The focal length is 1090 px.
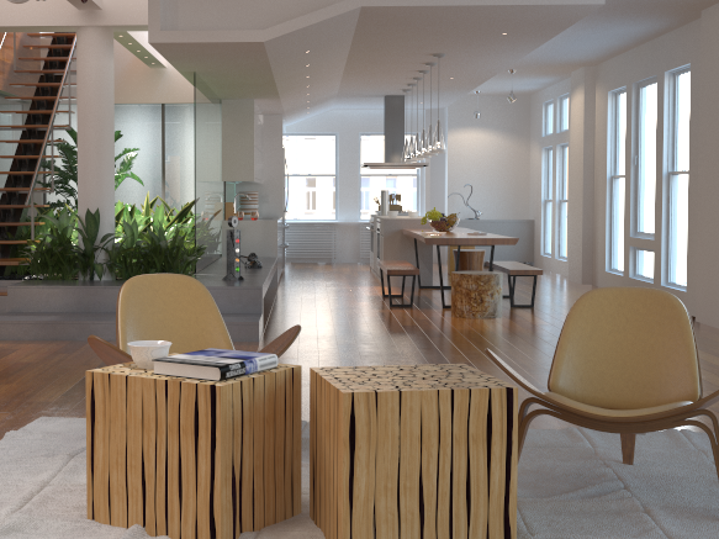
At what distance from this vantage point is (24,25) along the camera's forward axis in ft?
30.2

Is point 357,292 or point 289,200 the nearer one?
point 357,292

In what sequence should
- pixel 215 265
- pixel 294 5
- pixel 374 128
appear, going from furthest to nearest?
pixel 374 128 > pixel 215 265 > pixel 294 5

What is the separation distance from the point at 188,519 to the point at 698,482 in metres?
2.04

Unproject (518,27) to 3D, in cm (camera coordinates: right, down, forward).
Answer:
(134, -205, 940)

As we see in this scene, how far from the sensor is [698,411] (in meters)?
3.87

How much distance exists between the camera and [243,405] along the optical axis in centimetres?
345

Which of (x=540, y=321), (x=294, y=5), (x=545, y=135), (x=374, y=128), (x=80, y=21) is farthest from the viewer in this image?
(x=374, y=128)

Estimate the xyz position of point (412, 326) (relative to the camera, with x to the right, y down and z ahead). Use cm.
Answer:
(44, 48, 937)

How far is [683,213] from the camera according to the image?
35.6 ft

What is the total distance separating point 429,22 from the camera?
29.7ft

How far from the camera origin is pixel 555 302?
37.9 ft

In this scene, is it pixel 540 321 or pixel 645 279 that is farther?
pixel 645 279

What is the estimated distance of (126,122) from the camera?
13608mm

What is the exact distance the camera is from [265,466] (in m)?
3.59

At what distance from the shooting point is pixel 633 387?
431 cm

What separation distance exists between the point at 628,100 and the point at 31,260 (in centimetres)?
679

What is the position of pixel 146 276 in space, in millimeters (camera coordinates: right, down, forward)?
(-993, 35, 5032)

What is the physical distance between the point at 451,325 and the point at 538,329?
2.41ft

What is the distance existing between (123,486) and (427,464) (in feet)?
3.28

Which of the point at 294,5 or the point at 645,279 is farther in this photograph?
the point at 645,279

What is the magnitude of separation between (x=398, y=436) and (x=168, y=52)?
6092 mm

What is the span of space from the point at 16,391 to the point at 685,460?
3535 mm
